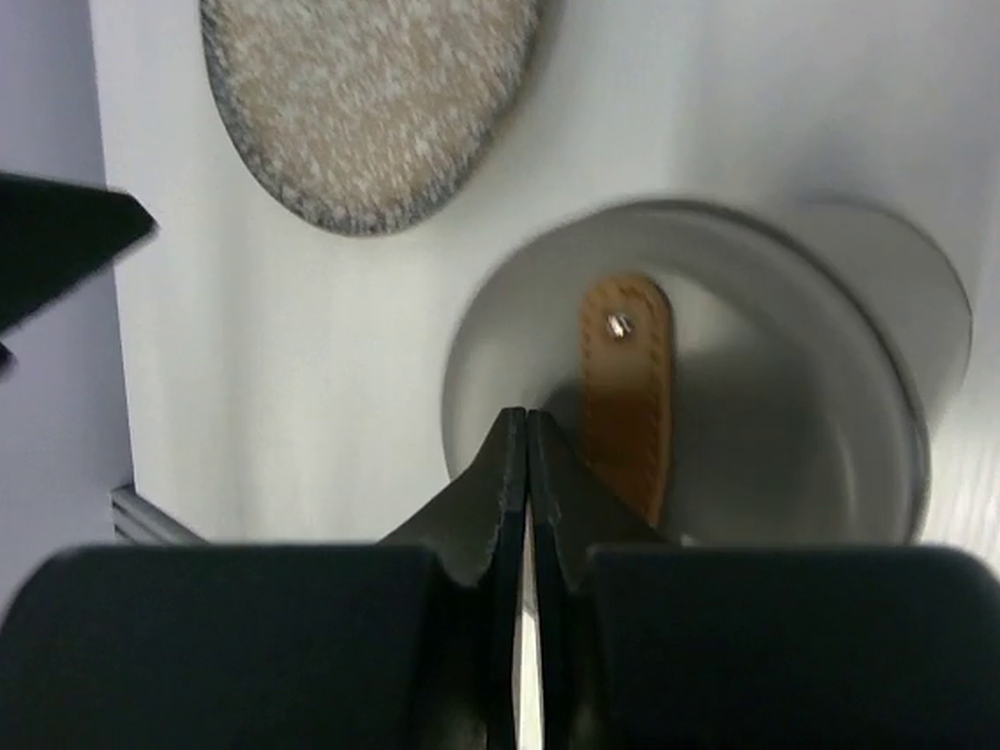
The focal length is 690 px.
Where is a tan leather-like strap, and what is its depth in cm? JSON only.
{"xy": [625, 309], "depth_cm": 13.2}
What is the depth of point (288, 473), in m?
0.519
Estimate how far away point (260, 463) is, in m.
0.541
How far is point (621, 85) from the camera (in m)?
0.306
